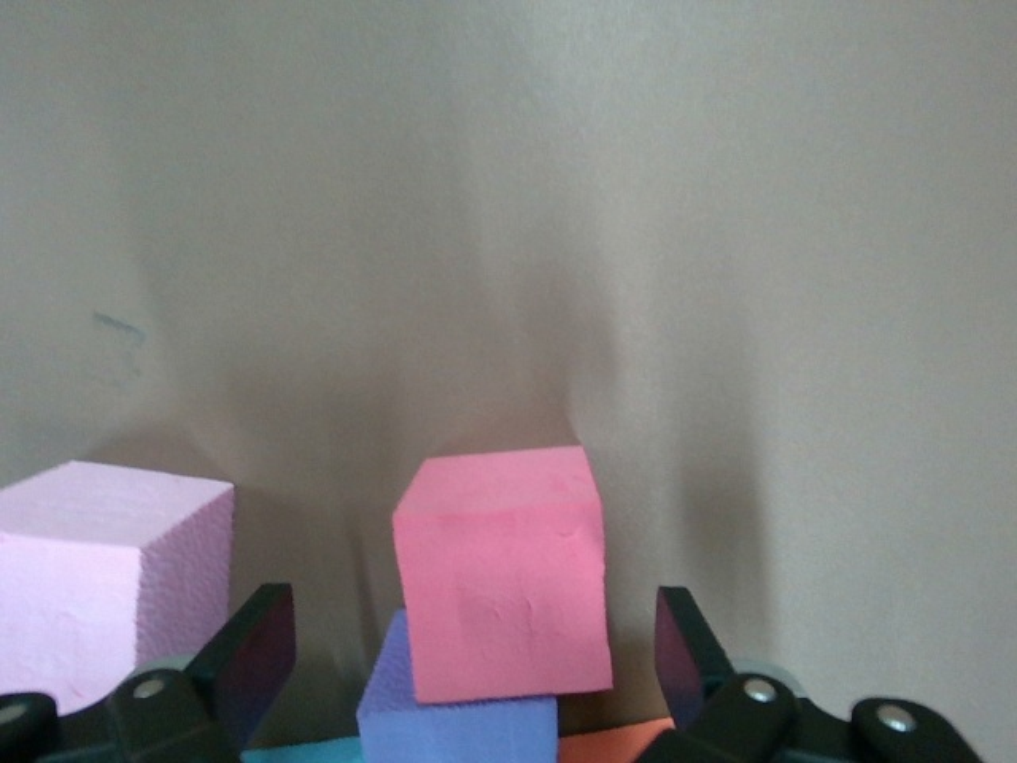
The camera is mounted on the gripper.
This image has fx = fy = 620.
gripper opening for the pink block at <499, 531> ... 2.2 inches.
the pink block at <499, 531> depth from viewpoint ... 6.9 inches.
